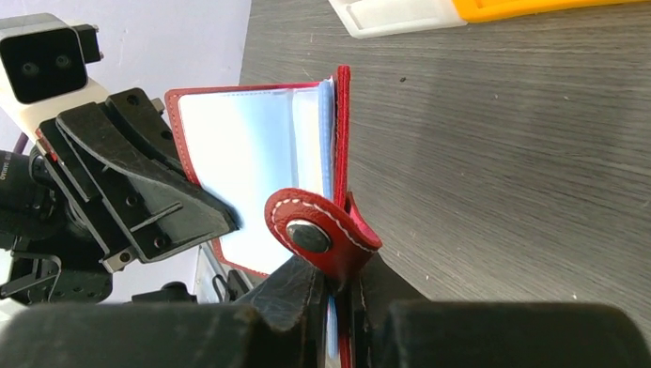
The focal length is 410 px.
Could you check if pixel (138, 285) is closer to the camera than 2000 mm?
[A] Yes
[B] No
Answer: [A] Yes
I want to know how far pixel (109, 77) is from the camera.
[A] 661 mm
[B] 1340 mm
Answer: [A] 661 mm
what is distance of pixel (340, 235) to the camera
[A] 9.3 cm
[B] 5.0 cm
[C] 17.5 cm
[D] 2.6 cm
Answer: [A] 9.3 cm
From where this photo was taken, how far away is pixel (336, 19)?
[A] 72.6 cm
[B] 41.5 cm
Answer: [B] 41.5 cm
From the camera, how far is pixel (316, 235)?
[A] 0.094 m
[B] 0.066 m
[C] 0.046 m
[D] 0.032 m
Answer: [A] 0.094 m
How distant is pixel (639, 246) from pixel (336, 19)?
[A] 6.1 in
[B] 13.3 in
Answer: [B] 13.3 in
